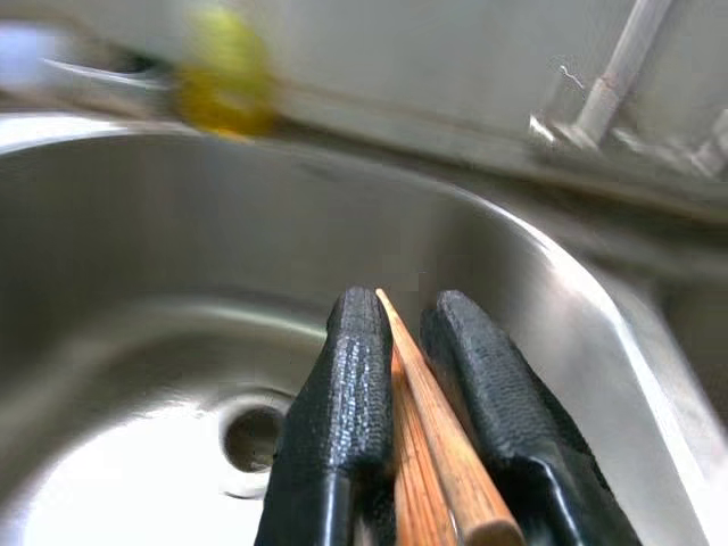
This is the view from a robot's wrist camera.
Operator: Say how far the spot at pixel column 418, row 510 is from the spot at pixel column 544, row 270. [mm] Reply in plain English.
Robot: The distance separating the spot at pixel column 418, row 510 and the spot at pixel column 544, row 270 is roughly 299 millimeters.
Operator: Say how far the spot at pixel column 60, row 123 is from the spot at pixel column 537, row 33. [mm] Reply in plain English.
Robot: The distance separating the spot at pixel column 60, row 123 and the spot at pixel column 537, row 33 is roughly 369 millimeters.
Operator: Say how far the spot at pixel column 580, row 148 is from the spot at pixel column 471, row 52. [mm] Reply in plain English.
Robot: The distance separating the spot at pixel column 580, row 148 and the spot at pixel column 471, row 52 is roughly 132 millimeters.
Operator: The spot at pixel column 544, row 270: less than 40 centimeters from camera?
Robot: yes
